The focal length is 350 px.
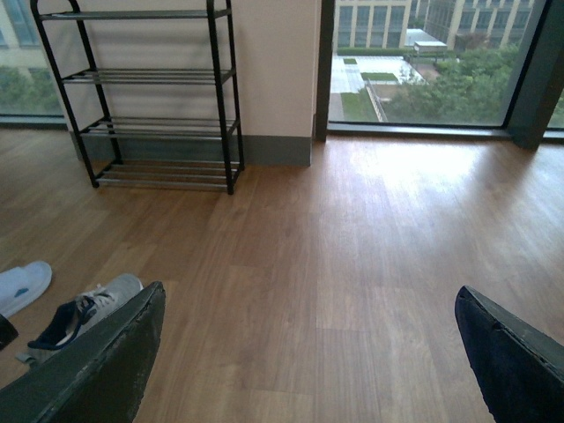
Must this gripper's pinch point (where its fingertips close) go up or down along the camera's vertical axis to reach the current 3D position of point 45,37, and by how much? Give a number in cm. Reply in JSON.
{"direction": "up", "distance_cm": 54.7}

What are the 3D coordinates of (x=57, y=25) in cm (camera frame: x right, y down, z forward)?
(-72.8, -61.6, 112.7)

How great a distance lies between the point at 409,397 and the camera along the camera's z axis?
599 mm

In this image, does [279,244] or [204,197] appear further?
[204,197]

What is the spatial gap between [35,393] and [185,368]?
2.149 ft

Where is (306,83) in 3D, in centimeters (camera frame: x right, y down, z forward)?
(8.1, -44.9, 118.8)

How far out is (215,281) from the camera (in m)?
0.83

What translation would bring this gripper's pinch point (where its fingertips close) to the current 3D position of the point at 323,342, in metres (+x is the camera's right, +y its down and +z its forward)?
(0.074, 0.228, 0.592)

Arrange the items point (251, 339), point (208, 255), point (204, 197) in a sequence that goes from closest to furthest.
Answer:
point (251, 339) → point (208, 255) → point (204, 197)

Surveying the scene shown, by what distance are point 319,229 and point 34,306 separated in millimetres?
718

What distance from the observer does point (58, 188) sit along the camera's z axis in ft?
4.06

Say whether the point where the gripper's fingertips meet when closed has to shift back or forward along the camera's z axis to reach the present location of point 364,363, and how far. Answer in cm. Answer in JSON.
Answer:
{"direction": "forward", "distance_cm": 55.2}

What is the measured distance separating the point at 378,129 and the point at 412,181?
466 mm

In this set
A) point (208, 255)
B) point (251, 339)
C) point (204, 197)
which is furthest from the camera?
point (204, 197)

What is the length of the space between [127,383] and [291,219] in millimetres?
974

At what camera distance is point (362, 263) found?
0.88 metres

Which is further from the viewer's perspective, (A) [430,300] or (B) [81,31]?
(B) [81,31]

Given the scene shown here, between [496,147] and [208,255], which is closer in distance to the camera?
[208,255]

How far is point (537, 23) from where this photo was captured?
4.493ft

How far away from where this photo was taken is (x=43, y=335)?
0.64m

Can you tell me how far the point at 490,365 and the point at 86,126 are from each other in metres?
1.55

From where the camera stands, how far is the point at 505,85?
154.1cm

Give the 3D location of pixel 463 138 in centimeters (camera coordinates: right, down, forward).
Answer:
(82.4, -34.9, 158.1)

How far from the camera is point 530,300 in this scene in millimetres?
769

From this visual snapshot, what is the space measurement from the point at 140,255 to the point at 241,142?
58.7cm

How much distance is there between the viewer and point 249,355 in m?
0.67

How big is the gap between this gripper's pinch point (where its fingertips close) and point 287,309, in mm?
683
